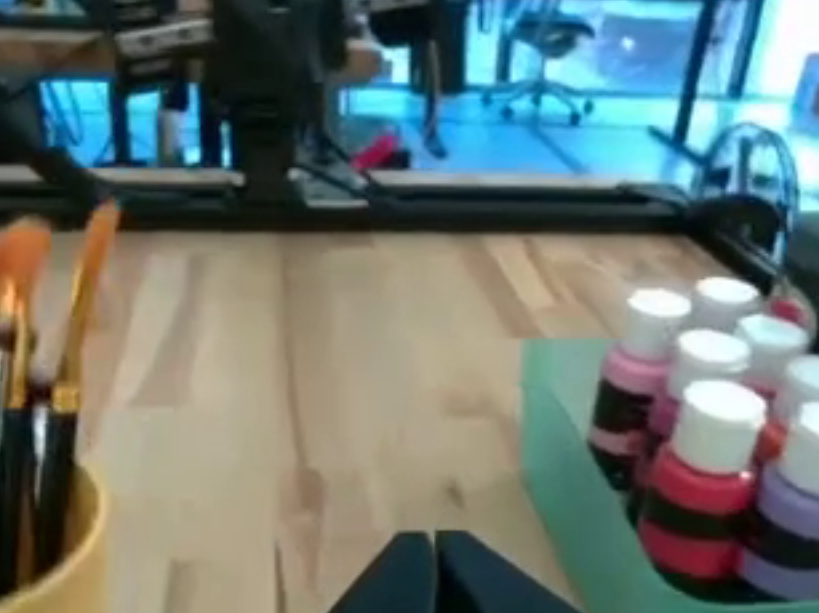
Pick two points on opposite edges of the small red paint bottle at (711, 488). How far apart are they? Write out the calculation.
Actual size ≈ 3.4 cm
Edges: (649, 476), (754, 497)
Size in pixels = √((754 − 649)² + (497 − 476)²) = 107 px
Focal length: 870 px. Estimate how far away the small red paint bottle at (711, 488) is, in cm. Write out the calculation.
Distance = focal length × actual size / size in pixels = 870 × 3.4 / 107 = 27.6 cm
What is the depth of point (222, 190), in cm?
73.5
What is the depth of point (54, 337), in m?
0.53
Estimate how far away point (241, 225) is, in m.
0.70
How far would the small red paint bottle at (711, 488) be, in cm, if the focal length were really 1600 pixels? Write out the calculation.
Distance = focal length × actual size / size in pixels = 1600 × 3.4 / 107 = 50.8 cm
